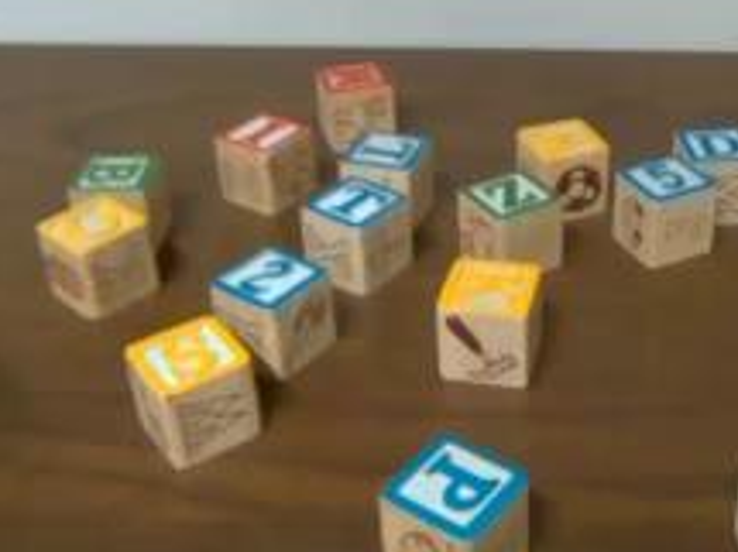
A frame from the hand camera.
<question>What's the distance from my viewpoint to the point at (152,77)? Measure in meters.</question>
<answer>0.602 m</answer>
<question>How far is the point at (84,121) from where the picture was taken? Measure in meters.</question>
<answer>0.563 m</answer>
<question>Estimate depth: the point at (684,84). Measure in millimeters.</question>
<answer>556 mm</answer>
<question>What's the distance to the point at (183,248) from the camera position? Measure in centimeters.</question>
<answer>45.9 cm</answer>
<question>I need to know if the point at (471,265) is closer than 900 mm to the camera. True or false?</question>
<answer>true</answer>
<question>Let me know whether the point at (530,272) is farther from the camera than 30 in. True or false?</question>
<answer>false</answer>
